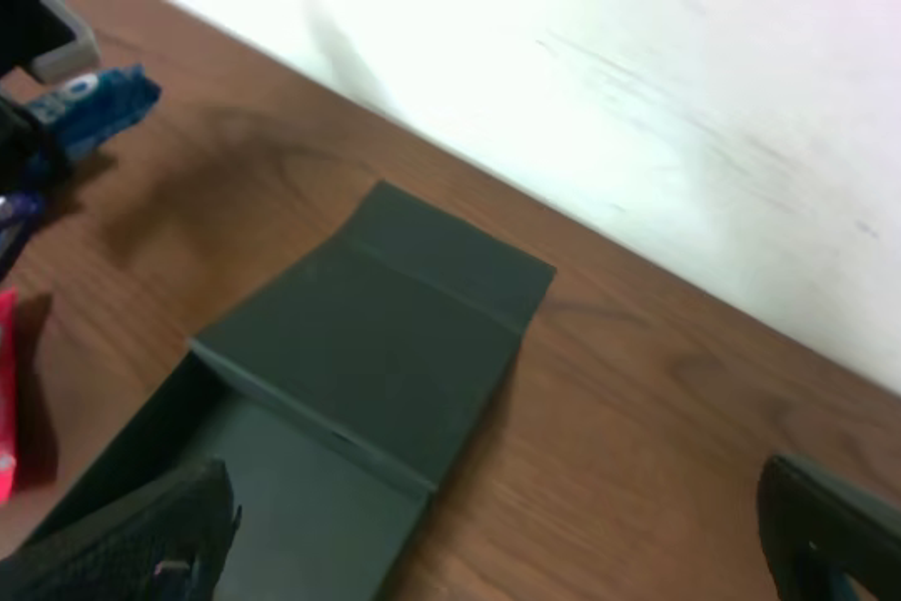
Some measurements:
Prompt: How far does the arm still need to advance before the fingertips are even with the blue packet seen at (104, 101) (centimetres)?
Response: 32.9

Prompt: How far across, left or right, is the blue packet seen at (104, 101) from the jaws (centimetres)?
Response: left: 27.3

